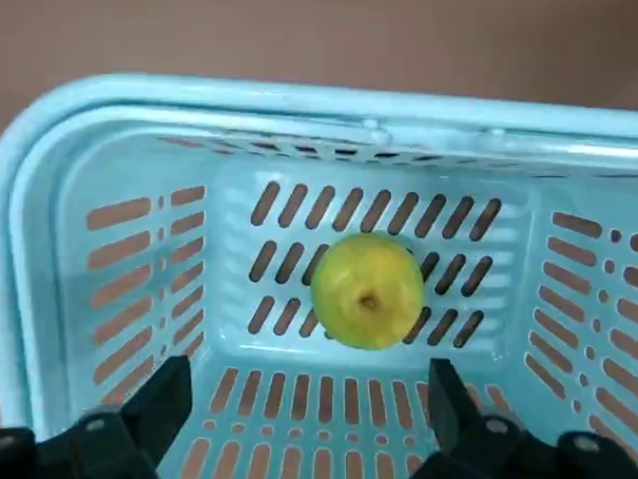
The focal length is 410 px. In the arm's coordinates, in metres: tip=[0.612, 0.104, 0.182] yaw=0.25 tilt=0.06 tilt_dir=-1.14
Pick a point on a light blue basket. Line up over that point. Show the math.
Light blue basket: pixel (312, 99)
Where the gripper would land: (322, 275)
Offset right in the picture ≈ 0.002 m
Offset up in the picture ≈ 0.097 m
Picture right, in the arm's axes = (cos(yaw), sin(yaw)) = (cos(0.25), sin(0.25)) = (0.969, 0.247)
Picture up, in the arm's axes = (-sin(yaw), cos(yaw)) = (-0.247, 0.969)
Move = offset right × picture right + offset up × picture up = 0.002 × (0.969, 0.247) + 0.097 × (-0.247, 0.969) = (-0.022, 0.094) m
New position = tip + move = (0.612, 0.104) + (-0.022, 0.094) = (0.590, 0.198) m
Length of the move = √((-0.022)² + 0.094²) = 0.097 m
Lined up already (within 0.02 m)? 0.097 ≥ 0.02, so no
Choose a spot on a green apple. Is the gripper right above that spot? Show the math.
Green apple: pixel (366, 292)
Where the gripper would land: (322, 275)
Offset right in the picture ≈ 0.029 m
Offset up in the picture ≈ -0.009 m
Picture right, in the arm's axes = (cos(yaw), sin(yaw)) = (cos(0.25), sin(0.25)) = (0.969, 0.247)
Picture up, in the arm's axes = (-sin(yaw), cos(yaw)) = (-0.247, 0.969)
Move = offset right × picture right + offset up × picture up = 0.029 × (0.969, 0.247) + (-0.009) × (-0.247, 0.969) = (0.030, -0.002) m
New position = tip + move = (0.612, 0.104) + (0.030, -0.002) = (0.642, 0.102) m
Length of the move = √(0.030² + (-0.002)²) = 0.030 m
Lined up (within 0.02 m)? 0.030 ≥ 0.02, so no
